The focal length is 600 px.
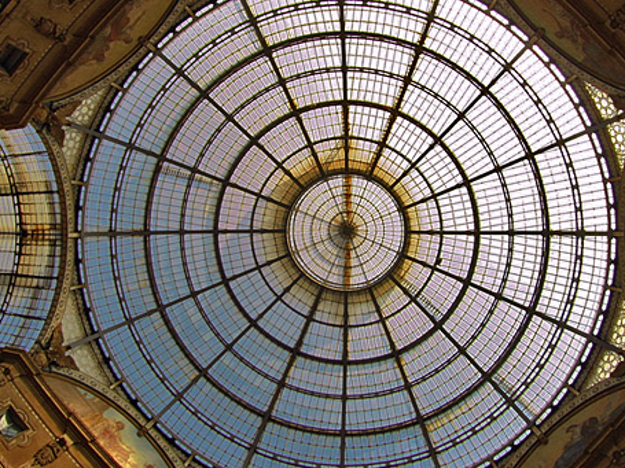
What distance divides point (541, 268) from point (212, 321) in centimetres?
1859

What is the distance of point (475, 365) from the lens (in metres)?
33.4

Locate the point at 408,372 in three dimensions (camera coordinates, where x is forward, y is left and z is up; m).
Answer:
(35.11, -5.70, -8.18)

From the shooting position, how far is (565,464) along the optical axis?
27174mm

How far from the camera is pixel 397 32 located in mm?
29795

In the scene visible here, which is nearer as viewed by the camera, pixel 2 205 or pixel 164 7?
pixel 164 7

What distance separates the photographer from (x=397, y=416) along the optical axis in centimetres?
3463

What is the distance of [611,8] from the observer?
21312 mm

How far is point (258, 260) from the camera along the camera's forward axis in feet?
119

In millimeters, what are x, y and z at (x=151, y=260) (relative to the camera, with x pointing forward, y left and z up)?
(33612, 8762, -1458)

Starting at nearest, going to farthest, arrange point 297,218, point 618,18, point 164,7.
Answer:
point 618,18
point 164,7
point 297,218

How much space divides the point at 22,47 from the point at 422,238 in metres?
22.5

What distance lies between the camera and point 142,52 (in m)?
27.4

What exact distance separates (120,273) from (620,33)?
2602cm

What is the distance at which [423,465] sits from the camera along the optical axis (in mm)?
32596

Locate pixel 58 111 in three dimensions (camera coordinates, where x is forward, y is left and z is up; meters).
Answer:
(27.81, 11.34, 5.46)

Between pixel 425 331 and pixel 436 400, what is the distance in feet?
13.0

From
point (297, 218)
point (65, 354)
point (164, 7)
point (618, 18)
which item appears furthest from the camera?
point (297, 218)

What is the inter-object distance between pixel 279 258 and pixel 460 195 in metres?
11.4

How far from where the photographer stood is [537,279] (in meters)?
31.7

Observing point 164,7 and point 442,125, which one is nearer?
point 164,7

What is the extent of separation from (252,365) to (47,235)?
13149 mm

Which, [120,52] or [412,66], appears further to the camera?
[412,66]
